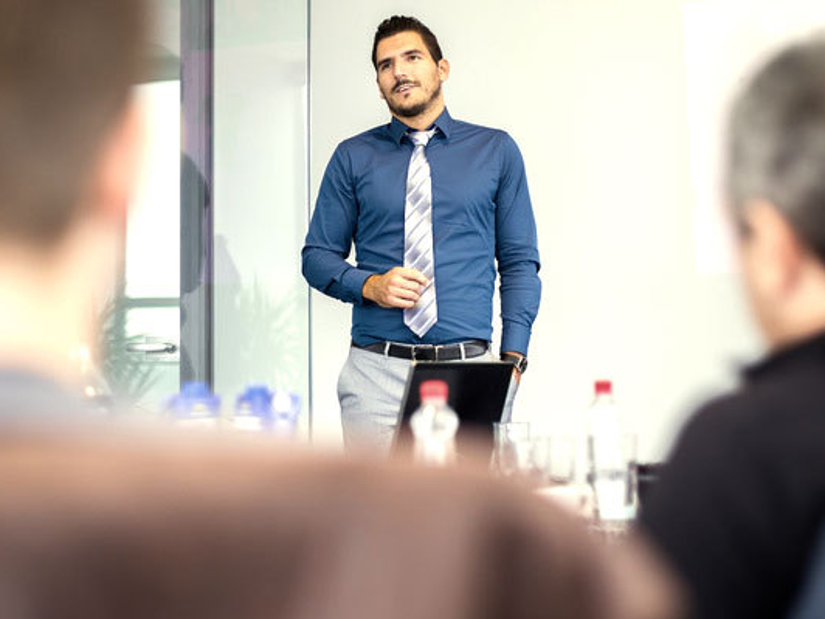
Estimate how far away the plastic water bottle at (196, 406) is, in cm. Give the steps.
Edge pixels: (167, 404), (220, 403)
Actual size ≈ 9.5 cm
Apparent size = √((220 − 167)² + (404 − 403)²) = 53 px
Focal length ≈ 1550 px
Depth = focal length × actual size ÷ apparent size = 1550 × 9.5 ÷ 53 = 277.8 cm
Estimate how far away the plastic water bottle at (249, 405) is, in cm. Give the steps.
Edge pixels: (252, 384), (252, 430)
Actual size ≈ 8.1 cm
Apparent size = 430 − 384 = 46 px
Depth = focal length × actual size ÷ apparent size = 1550 × 8.1 ÷ 46 = 272.9 cm
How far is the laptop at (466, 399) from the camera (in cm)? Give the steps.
Edge pixels: (399, 409), (507, 409)
Actual size ≈ 20.0 cm
Apparent size = 507 − 399 = 108 px
Depth = focal length × actual size ÷ apparent size = 1550 × 20.0 ÷ 108 = 287.0 cm
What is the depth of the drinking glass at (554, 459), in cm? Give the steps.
Edge pixels: (554, 434), (554, 484)
Actual size ≈ 8.8 cm
Apparent size = 484 − 434 = 50 px
Depth = focal length × actual size ÷ apparent size = 1550 × 8.8 ÷ 50 = 272.8 cm
